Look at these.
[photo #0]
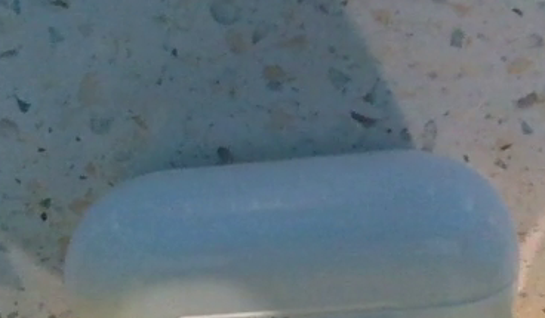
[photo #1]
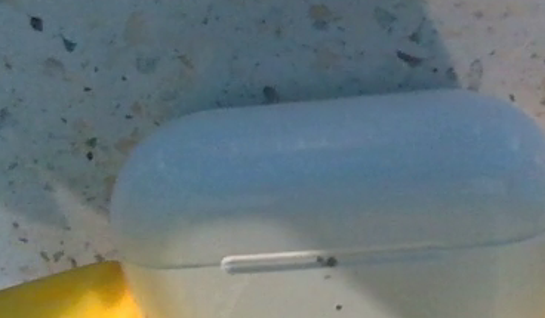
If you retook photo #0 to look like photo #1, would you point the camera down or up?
down

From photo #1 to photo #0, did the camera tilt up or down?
up

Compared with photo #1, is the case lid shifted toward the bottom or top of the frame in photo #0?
bottom

